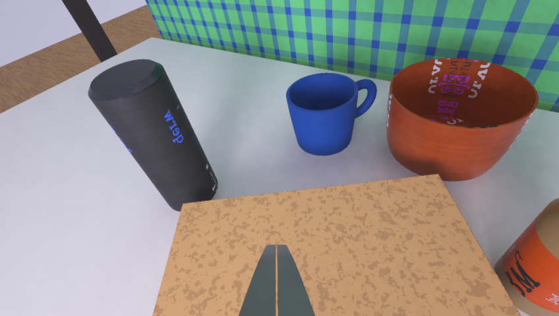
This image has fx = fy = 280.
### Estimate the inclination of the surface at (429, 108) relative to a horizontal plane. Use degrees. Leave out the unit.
79

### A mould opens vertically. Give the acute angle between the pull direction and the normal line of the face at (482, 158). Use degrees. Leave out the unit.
86

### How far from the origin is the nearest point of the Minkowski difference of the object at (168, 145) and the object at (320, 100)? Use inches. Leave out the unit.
4

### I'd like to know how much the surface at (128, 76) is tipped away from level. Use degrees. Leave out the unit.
0

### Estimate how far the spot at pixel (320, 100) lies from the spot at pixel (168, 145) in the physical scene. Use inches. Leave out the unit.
7

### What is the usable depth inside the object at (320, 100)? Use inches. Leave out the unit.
2

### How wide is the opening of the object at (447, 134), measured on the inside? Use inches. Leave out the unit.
4

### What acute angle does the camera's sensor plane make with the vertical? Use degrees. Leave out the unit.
44

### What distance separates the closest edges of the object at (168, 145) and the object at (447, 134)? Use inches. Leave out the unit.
7

